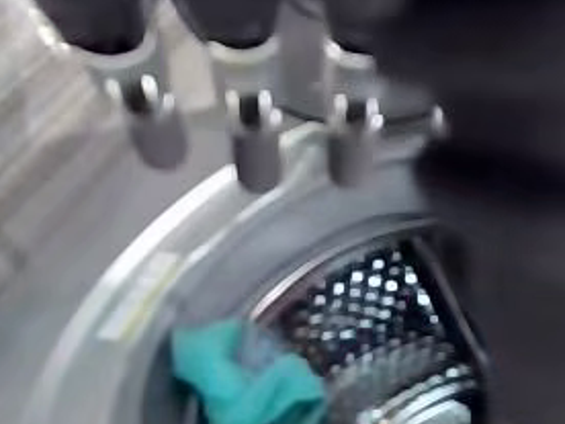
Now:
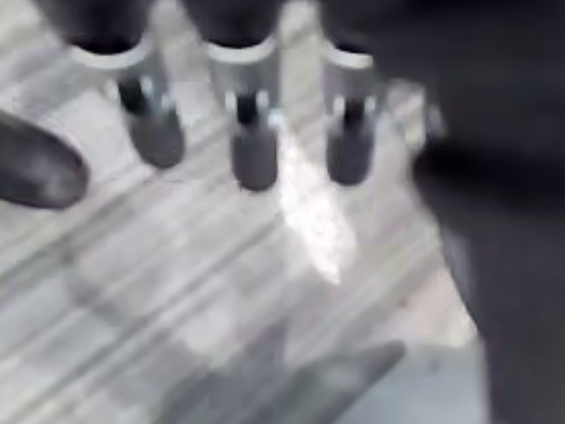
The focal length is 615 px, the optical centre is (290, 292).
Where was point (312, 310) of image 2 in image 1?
[47, 87]
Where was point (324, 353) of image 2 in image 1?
[68, 131]
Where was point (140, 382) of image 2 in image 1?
out of view
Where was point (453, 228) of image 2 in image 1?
on the gripper
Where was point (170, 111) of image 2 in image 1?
on the gripper
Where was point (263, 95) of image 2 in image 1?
on the gripper
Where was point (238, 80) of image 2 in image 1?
on the gripper
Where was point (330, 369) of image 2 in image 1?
[77, 147]
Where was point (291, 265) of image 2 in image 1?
[16, 40]
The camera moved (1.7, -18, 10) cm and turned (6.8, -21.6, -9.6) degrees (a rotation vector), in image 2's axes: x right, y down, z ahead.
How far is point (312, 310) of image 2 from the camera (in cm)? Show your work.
Same point in image 1: (47, 87)
Lens distortion: small
Corrected for the turn = (47, 87) rotated by (-6.8, 21.6, 9.6) degrees = (321, 160)
Disparity in y = 160 - 310 = -150 px
Pixels from centre = 160 - 292 = -132 px
Depth = (focal length * move down - pixels from centre * move ahead) / disparity = (615 * (-18) - (-132) * 10) / (-150) = (-11070 - (-1320)) / (-150) = -9750 / (-150) = 65.0 cm
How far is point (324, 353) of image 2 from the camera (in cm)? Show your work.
Same point in image 1: (68, 131)
Lens distortion: small
Corrected for the turn = (68, 131) rotated by (-6.8, 21.6, 9.6) degrees = (332, 200)
Disparity in y = 200 - 353 = -153 px
Pixels from centre = 200 - 292 = -92 px
Depth = (focal length * move down - pixels from centre * move ahead) / disparity = (615 * (-18) - (-92) * 10) / (-153) = (-11070 - (-920)) / (-153) = -10150 / (-153) = 66.3 cm
